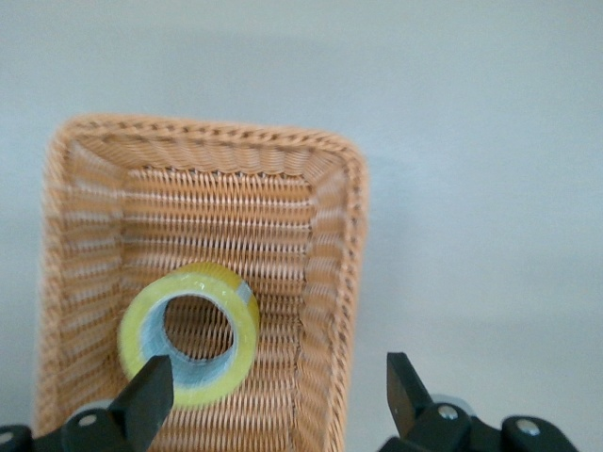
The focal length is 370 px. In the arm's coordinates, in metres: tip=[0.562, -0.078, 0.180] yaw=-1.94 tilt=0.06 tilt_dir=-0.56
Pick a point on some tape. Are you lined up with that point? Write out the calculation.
Tape: pixel (202, 380)
Going straight down, the gripper lands at: (288, 280)
Gap right in the picture ≈ -0.071 m
Gap up in the picture ≈ -0.075 m
Picture right, in the arm's axes = (cos(yaw), sin(yaw)) = (cos(-1.94), sin(-1.94)) = (-0.361, -0.933)
Picture up, in the arm's axes = (-sin(yaw), cos(yaw)) = (0.933, -0.361)
Move = gap right × picture right + gap up × picture up = -0.071 × (-0.361, -0.933) + (-0.075) × (0.933, -0.361) = (-0.044, 0.093) m
Goal = tip + move = (0.562, -0.078) + (-0.044, 0.093) = (0.518, 0.015) m
Distance to move = √((-0.044)² + 0.093²) = 0.103 m
Lined up (within 0.02 m)? 0.103 ≥ 0.02, so no
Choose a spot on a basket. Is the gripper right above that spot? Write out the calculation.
Basket: pixel (149, 197)
Going straight down, the gripper lands at: (288, 280)
Gap right in the picture ≈ -0.125 m
Gap up in the picture ≈ 0.079 m
Picture right, in the arm's axes = (cos(yaw), sin(yaw)) = (cos(-1.94), sin(-1.94)) = (-0.361, -0.933)
Picture up, in the arm's axes = (-sin(yaw), cos(yaw)) = (0.933, -0.361)
Move = gap right × picture right + gap up × picture up = -0.125 × (-0.361, -0.933) + 0.079 × (0.933, -0.361) = (0.119, 0.088) m
Goal = tip + move = (0.562, -0.078) + (0.119, 0.088) = (0.681, 0.010) m
Distance to move = √(0.119² + 0.088²) = 0.148 m
Lined up (within 0.02 m)? 0.148 ≥ 0.02, so no
